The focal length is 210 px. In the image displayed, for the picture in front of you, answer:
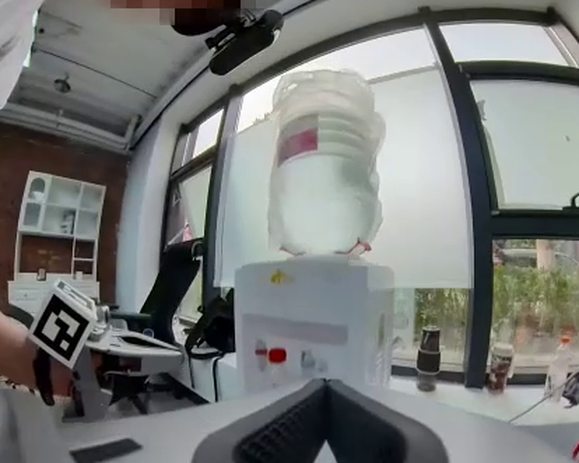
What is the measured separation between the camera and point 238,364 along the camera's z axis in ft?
1.346

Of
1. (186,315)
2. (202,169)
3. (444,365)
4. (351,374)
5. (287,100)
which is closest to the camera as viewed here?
(351,374)

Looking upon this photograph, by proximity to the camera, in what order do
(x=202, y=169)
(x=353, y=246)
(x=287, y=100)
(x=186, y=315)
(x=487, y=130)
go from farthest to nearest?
1. (x=202, y=169)
2. (x=186, y=315)
3. (x=487, y=130)
4. (x=287, y=100)
5. (x=353, y=246)

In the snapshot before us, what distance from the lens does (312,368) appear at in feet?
0.966

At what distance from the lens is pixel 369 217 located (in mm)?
430

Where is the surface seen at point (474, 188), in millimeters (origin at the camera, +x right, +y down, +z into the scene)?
(701, -202, 637)

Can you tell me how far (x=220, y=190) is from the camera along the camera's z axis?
1682 millimetres

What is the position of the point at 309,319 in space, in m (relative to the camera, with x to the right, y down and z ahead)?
(0.030, 0.141, 0.319)

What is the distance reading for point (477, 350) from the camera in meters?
0.495

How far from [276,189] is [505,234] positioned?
2.762 feet

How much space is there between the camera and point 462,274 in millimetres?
654

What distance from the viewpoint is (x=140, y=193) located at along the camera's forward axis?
211.8 centimetres

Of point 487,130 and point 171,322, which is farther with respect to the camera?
point 171,322

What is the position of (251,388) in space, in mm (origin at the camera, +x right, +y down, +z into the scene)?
(-94, 322, 375)

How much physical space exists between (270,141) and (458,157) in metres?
1.165

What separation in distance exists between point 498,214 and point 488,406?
700 millimetres

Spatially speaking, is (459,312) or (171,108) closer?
(459,312)

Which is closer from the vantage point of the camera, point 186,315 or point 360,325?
point 360,325

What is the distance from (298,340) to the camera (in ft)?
1.063

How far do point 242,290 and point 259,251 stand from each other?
36.60 inches

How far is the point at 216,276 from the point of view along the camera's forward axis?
154.0 cm

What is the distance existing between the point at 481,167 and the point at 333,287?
839mm

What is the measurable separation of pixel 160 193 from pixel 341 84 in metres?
2.280
